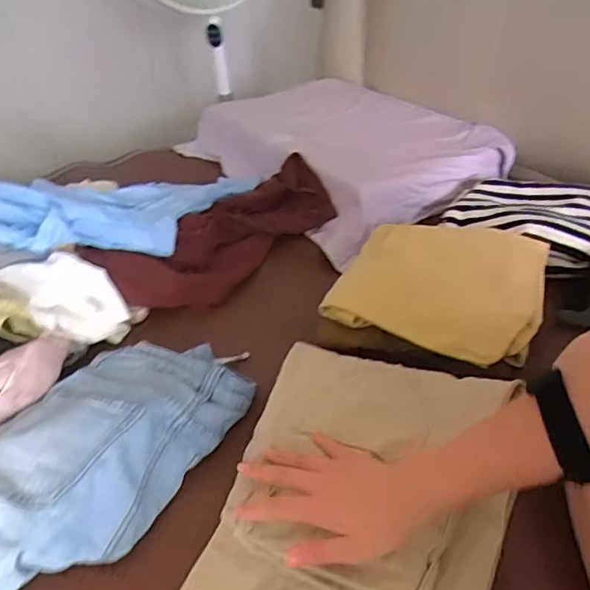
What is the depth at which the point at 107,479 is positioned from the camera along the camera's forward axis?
0.49m

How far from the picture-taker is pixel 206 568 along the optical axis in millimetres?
462

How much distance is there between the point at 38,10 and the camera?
1449 mm

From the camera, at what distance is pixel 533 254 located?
733 mm

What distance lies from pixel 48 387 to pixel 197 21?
104.1cm

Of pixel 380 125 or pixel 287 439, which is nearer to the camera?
pixel 287 439

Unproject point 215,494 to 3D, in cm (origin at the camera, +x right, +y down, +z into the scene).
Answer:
(-8.4, 21.4, 57.1)

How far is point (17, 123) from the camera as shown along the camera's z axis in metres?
1.86

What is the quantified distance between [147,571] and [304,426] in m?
0.20

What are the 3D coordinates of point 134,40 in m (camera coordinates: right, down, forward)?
(-0.435, -0.691, 1.477)

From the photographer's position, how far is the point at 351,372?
0.61 m

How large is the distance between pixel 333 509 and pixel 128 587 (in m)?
0.21

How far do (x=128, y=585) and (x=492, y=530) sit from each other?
33.0cm

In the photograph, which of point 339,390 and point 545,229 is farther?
point 545,229

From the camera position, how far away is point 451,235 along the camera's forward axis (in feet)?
2.50

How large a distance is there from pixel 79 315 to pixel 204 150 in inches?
25.27

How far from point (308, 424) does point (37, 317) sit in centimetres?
39.0

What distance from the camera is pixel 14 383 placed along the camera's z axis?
565mm

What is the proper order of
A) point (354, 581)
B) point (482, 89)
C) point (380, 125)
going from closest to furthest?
1. point (354, 581)
2. point (482, 89)
3. point (380, 125)

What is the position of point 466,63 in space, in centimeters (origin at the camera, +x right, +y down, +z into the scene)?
(25.5, -34.2, 79.7)

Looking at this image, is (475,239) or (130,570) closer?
(130,570)

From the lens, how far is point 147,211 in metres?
0.86

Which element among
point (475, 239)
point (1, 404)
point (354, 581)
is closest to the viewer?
point (354, 581)
